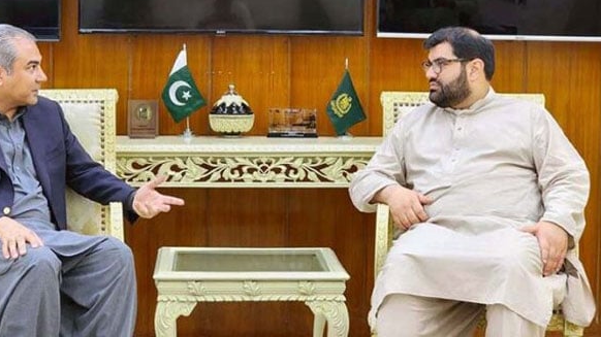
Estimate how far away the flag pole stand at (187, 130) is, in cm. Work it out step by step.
Edges: (185, 118), (191, 141)
True size: about 9.6 cm
Apparent size = sqrt((191 - 185)^2 + (141 - 118)^2) = 24 px
Focal length: about 860 px
Distance = focal length * true size / apparent size = 860 * 9.6 / 24 = 344.0 cm
